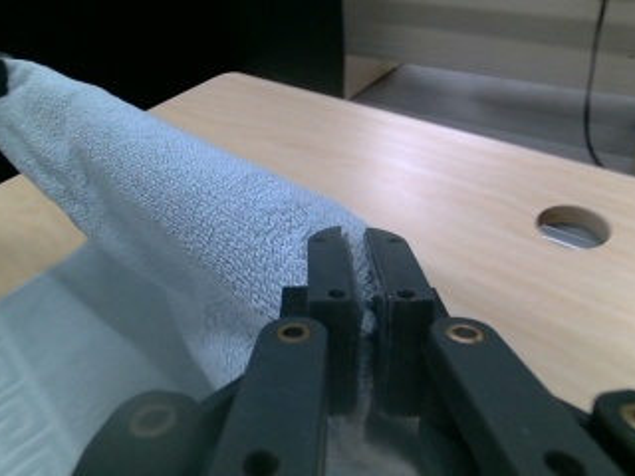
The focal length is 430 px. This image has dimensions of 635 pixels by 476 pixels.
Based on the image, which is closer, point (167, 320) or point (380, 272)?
point (380, 272)

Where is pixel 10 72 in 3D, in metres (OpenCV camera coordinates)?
(-0.188, -0.102, 0.262)

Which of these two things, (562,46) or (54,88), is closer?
(54,88)

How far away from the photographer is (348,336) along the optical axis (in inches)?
3.05

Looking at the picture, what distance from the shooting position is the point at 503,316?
0.894 feet

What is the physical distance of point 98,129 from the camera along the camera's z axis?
8.12 inches

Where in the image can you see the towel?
[175, 219]

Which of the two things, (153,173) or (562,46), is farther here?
(562,46)

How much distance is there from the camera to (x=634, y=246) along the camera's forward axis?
296 mm

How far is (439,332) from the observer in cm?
7.0

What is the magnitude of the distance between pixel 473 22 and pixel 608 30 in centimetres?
36.6

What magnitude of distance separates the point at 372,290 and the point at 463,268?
0.236 metres

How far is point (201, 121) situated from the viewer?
55.1 centimetres

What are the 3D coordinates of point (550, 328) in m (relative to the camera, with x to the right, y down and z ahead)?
(0.142, 0.055, 0.261)

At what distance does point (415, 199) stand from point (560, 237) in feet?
0.373

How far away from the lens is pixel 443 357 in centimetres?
6.4

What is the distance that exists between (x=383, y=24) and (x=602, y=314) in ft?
4.887

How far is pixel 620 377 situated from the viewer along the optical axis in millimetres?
233
